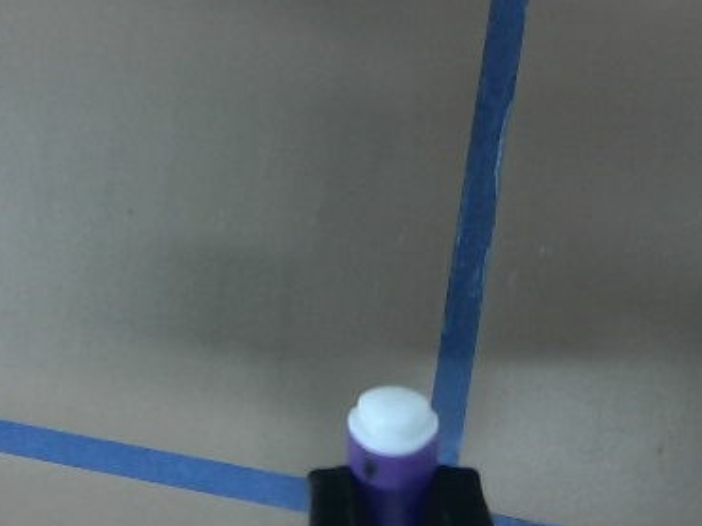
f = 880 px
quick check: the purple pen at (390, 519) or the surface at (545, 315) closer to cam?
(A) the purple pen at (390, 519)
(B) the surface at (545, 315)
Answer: A
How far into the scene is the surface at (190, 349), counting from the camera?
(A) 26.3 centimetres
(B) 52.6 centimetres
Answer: A
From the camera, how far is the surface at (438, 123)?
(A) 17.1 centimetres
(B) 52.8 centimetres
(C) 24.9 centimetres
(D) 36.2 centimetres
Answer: C
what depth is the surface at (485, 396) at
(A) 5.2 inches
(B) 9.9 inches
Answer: B
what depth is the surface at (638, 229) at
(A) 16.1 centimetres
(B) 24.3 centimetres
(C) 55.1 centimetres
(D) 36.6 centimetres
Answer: B
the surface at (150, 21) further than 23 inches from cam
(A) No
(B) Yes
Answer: A
